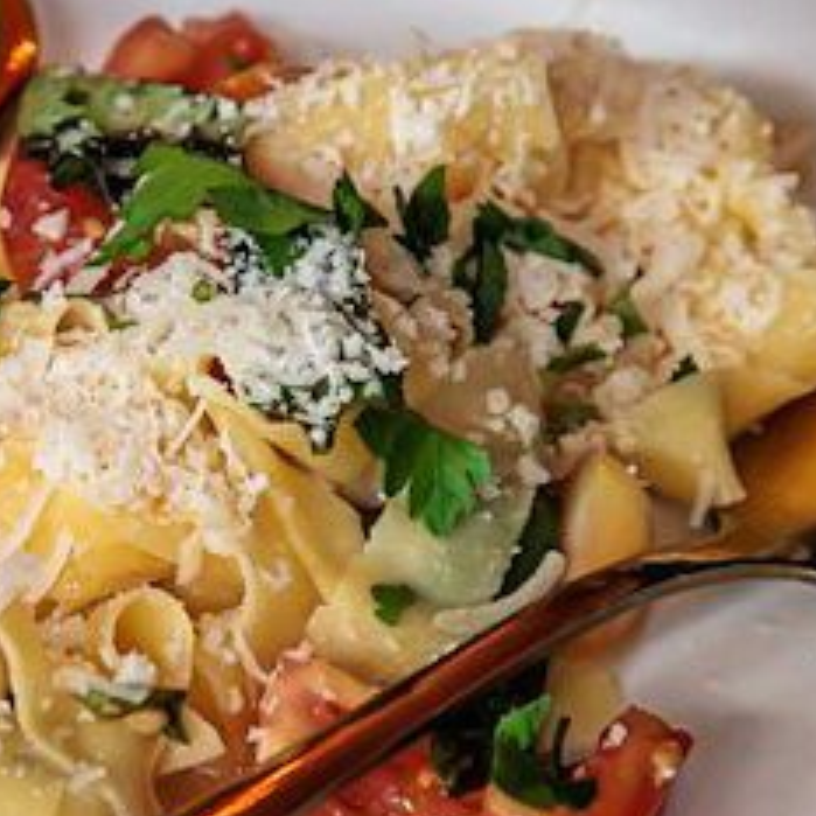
<question>Depth estimate for the pappardelle pasta @ x=187, y=488, please.
A: 40.0 cm B: 8.8 cm C: 18.8 cm</question>
<answer>A</answer>
<question>Q: distance between the chopped parsley @ x=211, y=190 and the pappardelle pasta @ x=187, y=488?
A: 14.8 cm B: 3.4 cm C: 7.1 cm D: 30.7 cm</question>
<answer>B</answer>
<question>How far does the camera sit from the chopped parsley @ x=211, y=190?
A: 41.5 cm B: 66.1 cm C: 26.1 cm D: 105.1 cm</question>
<answer>A</answer>
